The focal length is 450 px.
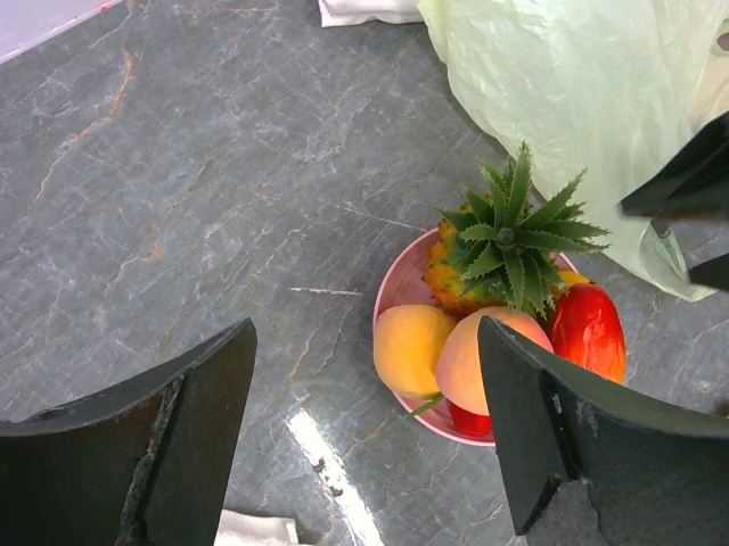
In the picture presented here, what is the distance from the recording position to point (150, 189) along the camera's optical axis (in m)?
0.44

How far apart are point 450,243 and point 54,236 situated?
0.38m

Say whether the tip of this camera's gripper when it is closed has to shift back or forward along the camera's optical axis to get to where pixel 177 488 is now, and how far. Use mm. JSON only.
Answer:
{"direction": "back", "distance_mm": 61}

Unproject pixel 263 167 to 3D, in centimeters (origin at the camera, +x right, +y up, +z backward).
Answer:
(-10.7, 10.7, -44.4)

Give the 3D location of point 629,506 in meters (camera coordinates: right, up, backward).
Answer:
(0.038, -0.034, -0.064)

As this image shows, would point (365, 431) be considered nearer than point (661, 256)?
Yes

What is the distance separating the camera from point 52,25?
46.3cm

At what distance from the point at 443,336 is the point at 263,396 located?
17.6cm

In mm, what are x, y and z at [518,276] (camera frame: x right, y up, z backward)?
(86, -1, -259)

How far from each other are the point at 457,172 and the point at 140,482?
41.9 centimetres

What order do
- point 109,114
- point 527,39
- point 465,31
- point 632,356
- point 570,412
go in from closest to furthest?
point 570,412, point 527,39, point 465,31, point 632,356, point 109,114

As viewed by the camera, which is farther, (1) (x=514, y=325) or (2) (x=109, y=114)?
(2) (x=109, y=114)

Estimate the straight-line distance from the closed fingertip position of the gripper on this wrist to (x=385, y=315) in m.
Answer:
0.22

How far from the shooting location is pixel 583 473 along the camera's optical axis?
77 millimetres

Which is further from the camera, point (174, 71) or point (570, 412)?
point (174, 71)

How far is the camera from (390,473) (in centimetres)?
39.2

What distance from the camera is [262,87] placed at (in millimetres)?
462

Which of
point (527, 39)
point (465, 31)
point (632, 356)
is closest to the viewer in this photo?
point (527, 39)

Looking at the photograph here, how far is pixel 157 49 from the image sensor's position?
1.533 ft

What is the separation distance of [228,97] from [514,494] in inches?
18.07

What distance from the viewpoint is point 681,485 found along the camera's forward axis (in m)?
0.05

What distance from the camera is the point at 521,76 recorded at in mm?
358

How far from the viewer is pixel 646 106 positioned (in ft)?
1.29

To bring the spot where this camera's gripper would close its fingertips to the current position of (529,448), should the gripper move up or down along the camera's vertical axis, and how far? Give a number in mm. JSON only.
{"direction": "down", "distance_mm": 21}

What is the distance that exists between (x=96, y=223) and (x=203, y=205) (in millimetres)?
104

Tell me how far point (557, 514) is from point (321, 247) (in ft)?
1.18

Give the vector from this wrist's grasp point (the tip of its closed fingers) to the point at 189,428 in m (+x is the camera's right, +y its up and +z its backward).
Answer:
(-0.037, -0.014, 0.055)
